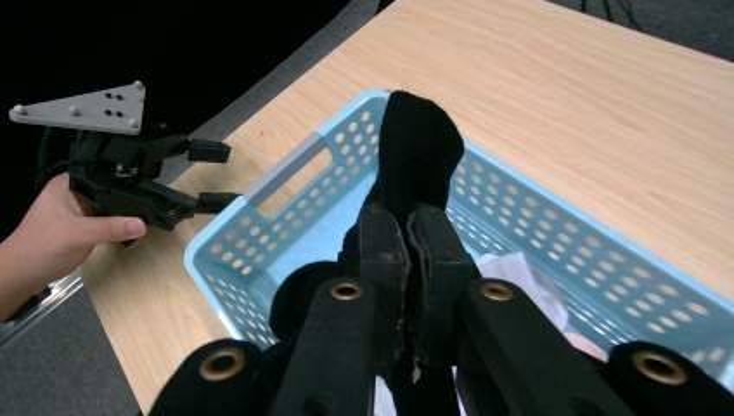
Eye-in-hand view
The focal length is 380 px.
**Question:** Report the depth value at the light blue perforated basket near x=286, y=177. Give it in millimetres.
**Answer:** 306 millimetres

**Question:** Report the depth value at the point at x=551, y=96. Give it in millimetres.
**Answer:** 379 millimetres

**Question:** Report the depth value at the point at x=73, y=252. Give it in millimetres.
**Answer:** 316 millimetres

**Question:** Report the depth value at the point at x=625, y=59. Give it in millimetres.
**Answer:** 381 millimetres

